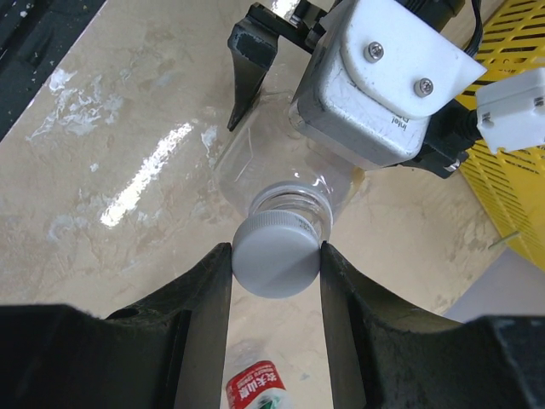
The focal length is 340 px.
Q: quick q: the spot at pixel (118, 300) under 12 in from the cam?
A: No.
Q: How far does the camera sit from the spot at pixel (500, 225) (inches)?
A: 21.0
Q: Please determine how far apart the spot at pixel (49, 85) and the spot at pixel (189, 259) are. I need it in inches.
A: 8.8
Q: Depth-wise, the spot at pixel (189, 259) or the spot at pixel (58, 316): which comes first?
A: spot at pixel (58, 316)
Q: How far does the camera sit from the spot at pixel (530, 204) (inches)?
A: 15.0
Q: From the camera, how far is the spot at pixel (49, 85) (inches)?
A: 11.4
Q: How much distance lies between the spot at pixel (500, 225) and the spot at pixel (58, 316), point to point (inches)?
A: 24.6
